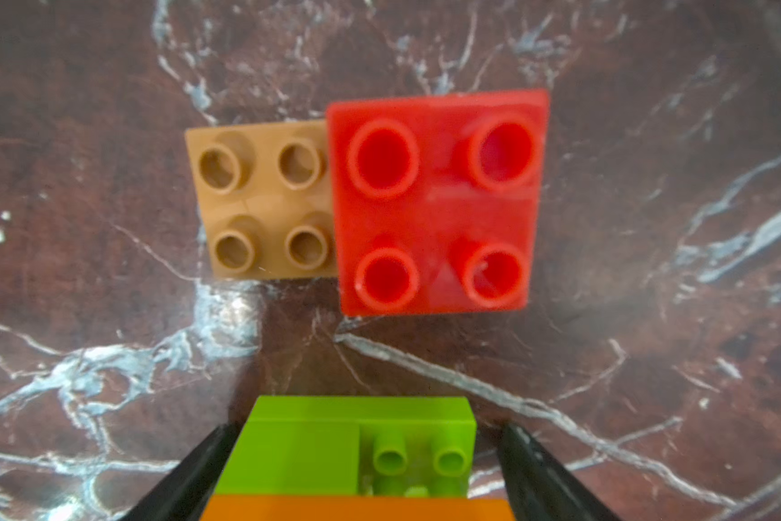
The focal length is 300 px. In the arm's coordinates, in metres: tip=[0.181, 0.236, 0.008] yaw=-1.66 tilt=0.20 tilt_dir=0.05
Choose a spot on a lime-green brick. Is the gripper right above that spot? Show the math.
Lime-green brick: at (305, 451)
Spot straight below the gripper: (367, 439)
Offset right in the image ≈ -0.015 m
Offset up in the image ≈ 0.012 m (measured in the arm's xy plane; from this camera angle, the point appears below the landing spot)
Image right, in the arm's axes = (cos(yaw), sin(yaw)) = (cos(-1.66), sin(-1.66)) = (-0.089, -0.996)
Image up, in the arm's axes = (-sin(yaw), cos(yaw)) = (0.996, -0.089)
Move = offset right * image right + offset up * image up = -0.015 * (-0.089, -0.996) + 0.012 * (0.996, -0.089) = (0.013, 0.014) m
New position = tip + move = (0.181, 0.236) + (0.013, 0.014) = (0.194, 0.250) m
Distance to move = sqrt(0.013^2 + 0.014^2) = 0.019 m
Lined up (within 0.02 m)? 0.019 < 0.02, so yes
